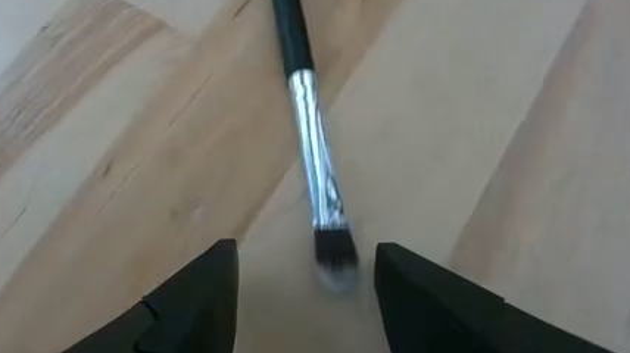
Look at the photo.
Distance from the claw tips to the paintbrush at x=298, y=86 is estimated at 5 centimetres.
